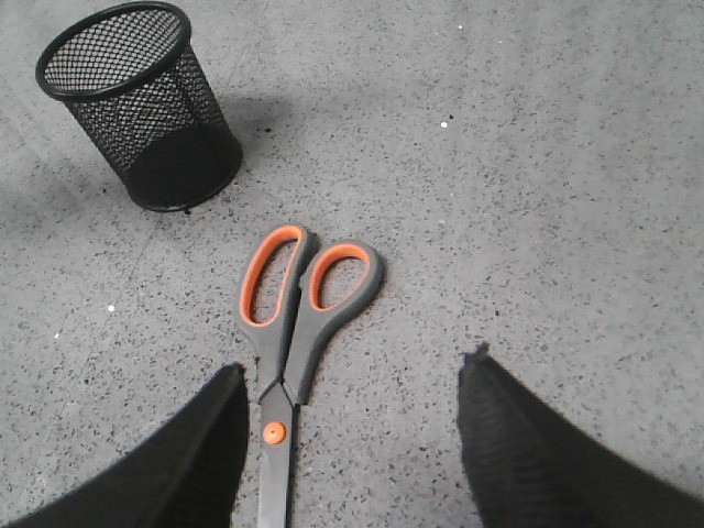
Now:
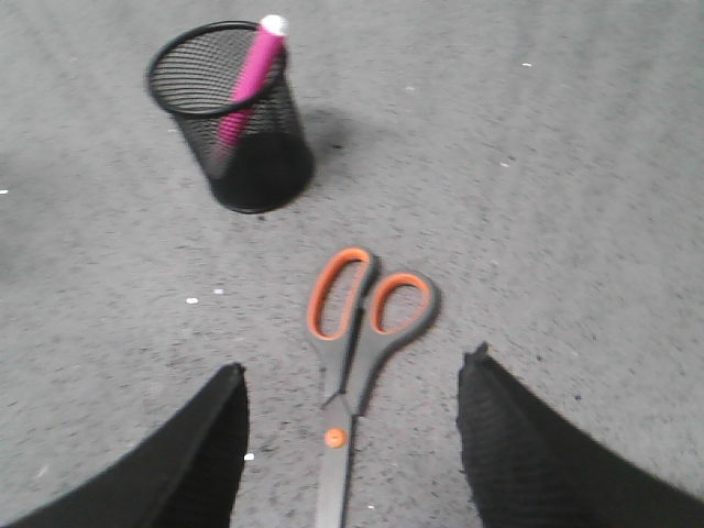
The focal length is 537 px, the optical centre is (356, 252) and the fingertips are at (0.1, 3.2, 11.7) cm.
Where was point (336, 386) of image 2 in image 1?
[273, 376]
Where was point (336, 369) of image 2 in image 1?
[272, 357]
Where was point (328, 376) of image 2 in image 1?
[263, 366]
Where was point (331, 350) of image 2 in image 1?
[266, 337]
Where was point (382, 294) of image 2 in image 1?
[320, 269]
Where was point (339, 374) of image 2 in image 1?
[276, 362]
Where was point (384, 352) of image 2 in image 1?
[325, 331]
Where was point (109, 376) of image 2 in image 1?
[18, 404]
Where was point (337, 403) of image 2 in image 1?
[275, 394]
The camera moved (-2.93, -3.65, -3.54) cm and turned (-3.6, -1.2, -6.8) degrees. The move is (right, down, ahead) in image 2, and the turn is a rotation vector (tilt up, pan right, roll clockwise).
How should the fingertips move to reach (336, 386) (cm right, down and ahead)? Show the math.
Match in image 1: (273, 376)
Lens distortion: small
Without the rotation = (273, 376) rotated by (3.6, 1.2, 6.8) degrees = (273, 331)
Parallax in x = 273 - 336 = -63 px
Pixels from centre = 273 - 356 = -83 px
Depth = (focal length * move right - pixels from centre * move ahead) / parallax = (537 * (-2.93) - (-83) * (-3.54)) / (-63) = (-1573.41 - 293.82) / (-63) = -1867.23 / (-63) = 29.6 cm
Right of the camera = (x - centre x) * depth / focal length = (336 - 356) * 29.6 / 537 = -1.1 cm
Down from the camera = (y - centre y) * depth / focal length = (386 - 252) * 29.6 / 537 = 7.4 cm
Offset = (right, down, depth) - fingertips = (-1.1, 7.4, 29.6) - (0.1, 3.2, 11.7) = (-1.2, 4.2, 17.9) cm
Would closing now pinch that exact spot? no
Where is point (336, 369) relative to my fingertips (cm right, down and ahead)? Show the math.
Match in image 1: (272, 357)
Lens distortion: small
Without the rotation = (272, 357) rotated by (3.6, 1.2, 6.8) degrees = (275, 312)
Parallax in x = 275 - 336 = -61 px
Pixels from centre = 275 - 356 = -81 px
Depth = (focal length * move right - pixels from centre * move ahead) / parallax = (537 * (-2.93) - (-81) * (-3.54)) / (-61) = (-1573.41 - 286.74) / (-61) = -1860.15 / (-61) = 30.5 cm
Right of the camera = (x - centre x) * depth / focal length = (336 - 356) * 30.5 / 537 = -1.1 cm
Down from the camera = (y - centre y) * depth / focal length = (369 - 252) * 30.5 / 537 = 6.6 cm
Offset = (right, down, depth) - fingertips = (-1.1, 6.6, 30.5) - (0.1, 3.2, 11.7) = (-1.2, 3.4, 18.8) cm
Would closing now pinch that exact spot? no
